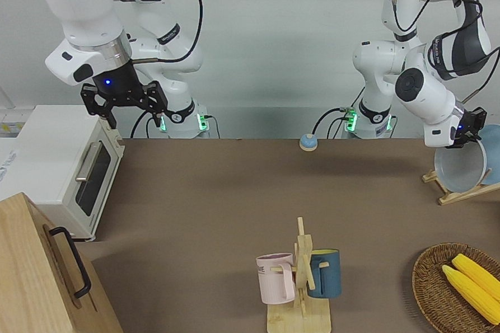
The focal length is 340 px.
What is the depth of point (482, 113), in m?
0.883
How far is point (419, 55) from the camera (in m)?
0.780
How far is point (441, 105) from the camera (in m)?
0.773
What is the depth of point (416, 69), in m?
0.743
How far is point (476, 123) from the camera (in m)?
0.928
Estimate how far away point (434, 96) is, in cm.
75.1
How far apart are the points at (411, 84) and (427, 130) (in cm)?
15.7
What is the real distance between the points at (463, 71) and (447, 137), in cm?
15.0
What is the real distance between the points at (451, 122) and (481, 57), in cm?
15.0
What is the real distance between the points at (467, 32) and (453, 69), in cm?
7.2
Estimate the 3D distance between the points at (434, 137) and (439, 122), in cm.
3.8
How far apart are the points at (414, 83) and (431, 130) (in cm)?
15.5
